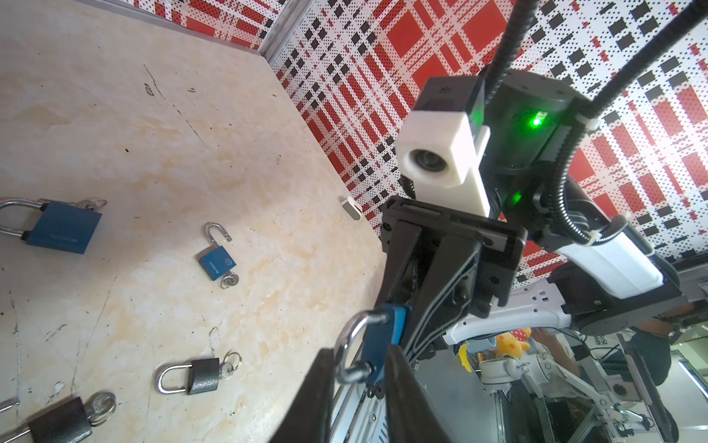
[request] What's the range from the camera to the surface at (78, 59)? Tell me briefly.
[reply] 34.5 centimeters.
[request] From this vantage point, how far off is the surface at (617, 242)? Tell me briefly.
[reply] That's 26.3 centimeters.
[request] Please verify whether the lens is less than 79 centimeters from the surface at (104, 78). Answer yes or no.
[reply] yes
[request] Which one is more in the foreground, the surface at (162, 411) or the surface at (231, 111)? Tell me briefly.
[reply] The surface at (162, 411), by the look of it.
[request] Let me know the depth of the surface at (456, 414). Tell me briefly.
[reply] About 63.0 centimeters.
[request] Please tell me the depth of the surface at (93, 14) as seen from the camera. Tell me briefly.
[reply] About 39.0 centimeters.
